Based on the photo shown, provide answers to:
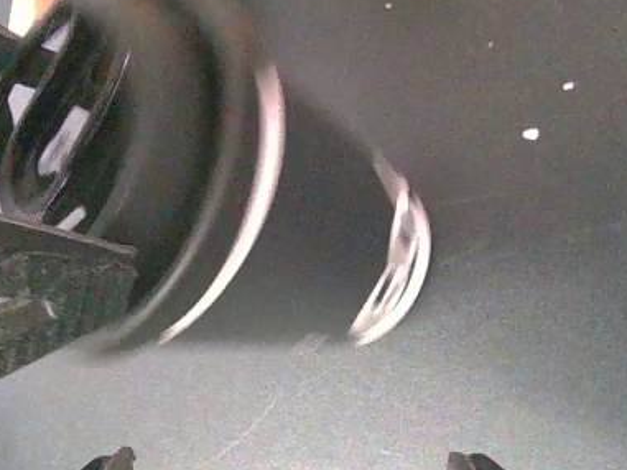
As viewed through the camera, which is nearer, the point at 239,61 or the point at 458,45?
the point at 239,61

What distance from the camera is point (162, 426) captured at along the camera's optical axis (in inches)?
10.37

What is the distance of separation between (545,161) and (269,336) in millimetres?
104

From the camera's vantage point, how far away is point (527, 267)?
195 millimetres

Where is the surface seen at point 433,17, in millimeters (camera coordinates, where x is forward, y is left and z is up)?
(235, -42, 77)

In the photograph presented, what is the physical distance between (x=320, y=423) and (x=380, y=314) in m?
0.054

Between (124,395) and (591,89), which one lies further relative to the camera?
(124,395)

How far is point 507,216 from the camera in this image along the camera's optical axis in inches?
7.99

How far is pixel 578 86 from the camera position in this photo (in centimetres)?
20.0

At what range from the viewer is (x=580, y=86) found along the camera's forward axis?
20.0 cm

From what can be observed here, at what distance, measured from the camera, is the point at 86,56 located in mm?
137

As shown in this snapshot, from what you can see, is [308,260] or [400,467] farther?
[400,467]

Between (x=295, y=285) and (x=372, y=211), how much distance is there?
0.097 feet

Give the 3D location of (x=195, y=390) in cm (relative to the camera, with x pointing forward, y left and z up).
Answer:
(25.8, 4.8, -6.3)

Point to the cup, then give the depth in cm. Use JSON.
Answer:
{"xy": [246, 198], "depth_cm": 11.7}

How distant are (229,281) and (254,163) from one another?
23mm

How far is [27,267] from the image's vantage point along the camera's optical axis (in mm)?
99

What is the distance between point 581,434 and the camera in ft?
0.578
